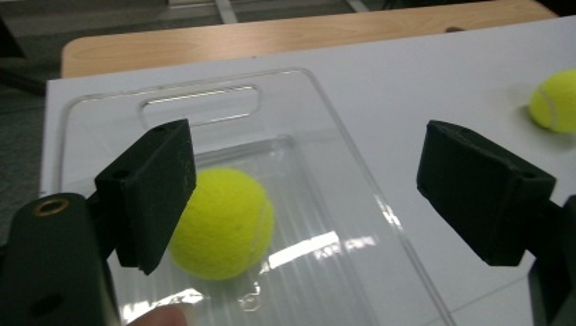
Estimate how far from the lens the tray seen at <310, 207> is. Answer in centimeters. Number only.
23.6

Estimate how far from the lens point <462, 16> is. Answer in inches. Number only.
19.9

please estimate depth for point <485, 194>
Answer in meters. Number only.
0.077

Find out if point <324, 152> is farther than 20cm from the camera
yes

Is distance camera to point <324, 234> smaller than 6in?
no

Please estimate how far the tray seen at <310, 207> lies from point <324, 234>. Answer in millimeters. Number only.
24

